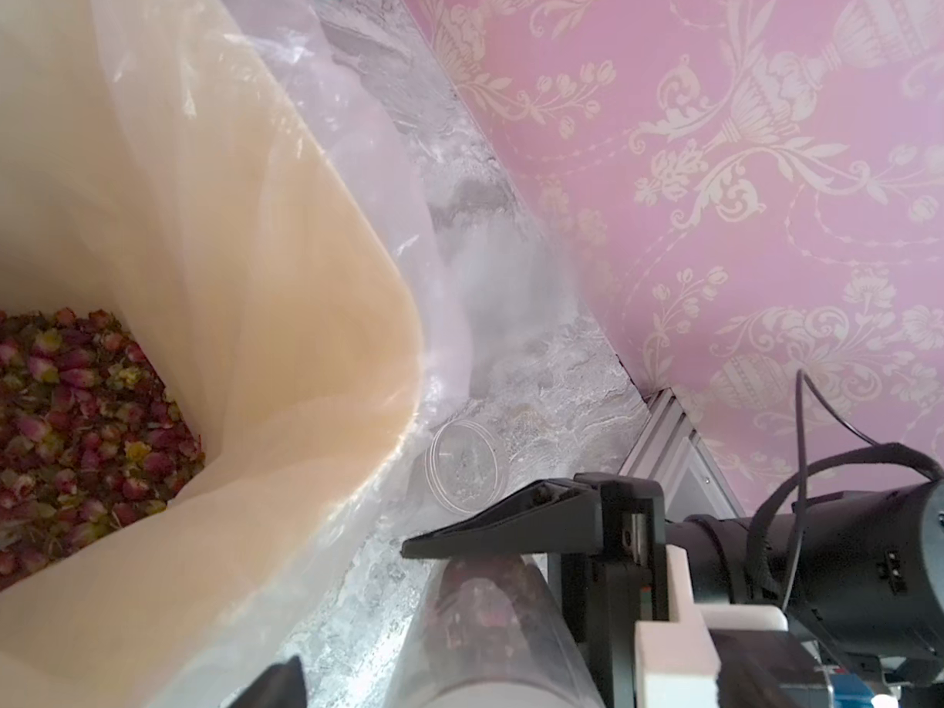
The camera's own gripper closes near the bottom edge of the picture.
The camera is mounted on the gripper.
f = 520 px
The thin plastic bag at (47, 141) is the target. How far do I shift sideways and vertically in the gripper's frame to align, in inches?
7.6 in left, 3.0 in up

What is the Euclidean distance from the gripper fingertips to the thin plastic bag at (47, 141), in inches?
10.6 in

